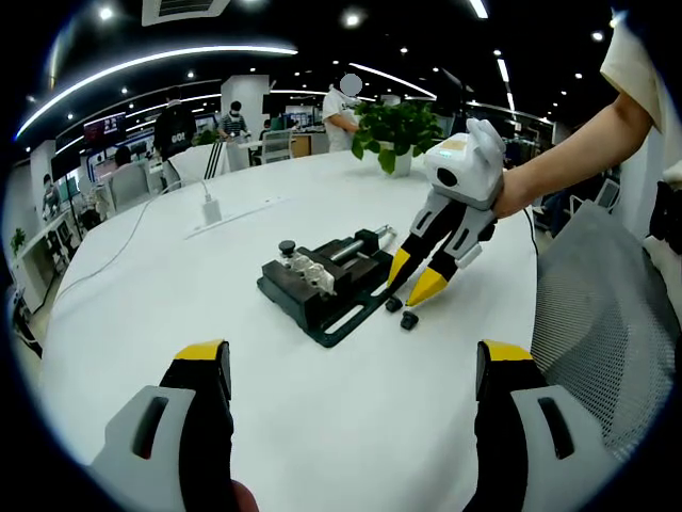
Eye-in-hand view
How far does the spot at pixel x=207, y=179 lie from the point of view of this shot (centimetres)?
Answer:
about 91.7 centimetres
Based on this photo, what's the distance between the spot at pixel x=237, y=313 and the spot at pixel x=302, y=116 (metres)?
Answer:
about 6.081 metres
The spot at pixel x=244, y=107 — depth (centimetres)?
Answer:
about 443.0 centimetres
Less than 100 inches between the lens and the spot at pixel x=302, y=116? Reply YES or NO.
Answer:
NO
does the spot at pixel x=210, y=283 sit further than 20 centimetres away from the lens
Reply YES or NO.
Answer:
YES
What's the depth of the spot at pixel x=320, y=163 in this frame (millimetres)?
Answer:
about 1072 millimetres
